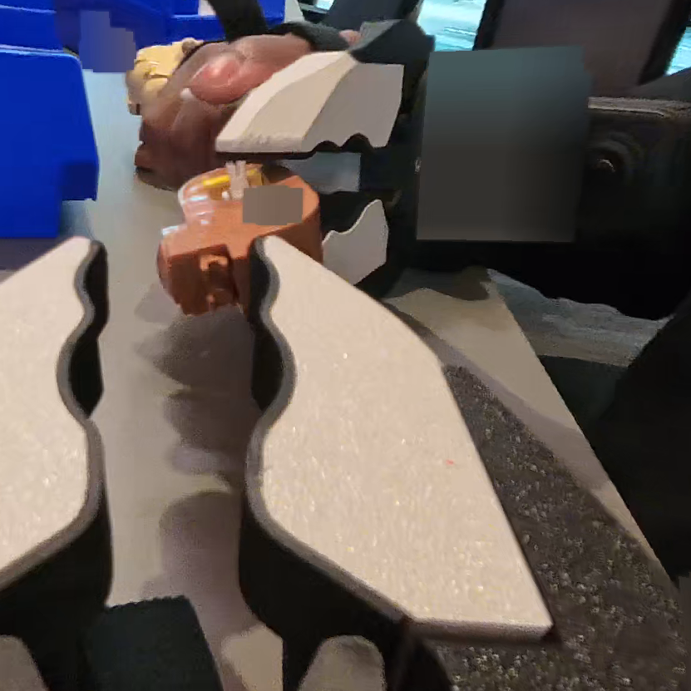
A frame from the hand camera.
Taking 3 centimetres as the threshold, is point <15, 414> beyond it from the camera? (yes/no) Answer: Yes
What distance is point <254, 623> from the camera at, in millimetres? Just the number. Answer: 203
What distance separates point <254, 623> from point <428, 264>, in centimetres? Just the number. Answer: 26.4
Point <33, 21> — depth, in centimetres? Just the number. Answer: 42.6
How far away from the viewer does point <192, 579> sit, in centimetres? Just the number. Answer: 20.6
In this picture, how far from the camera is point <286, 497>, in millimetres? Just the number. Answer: 76
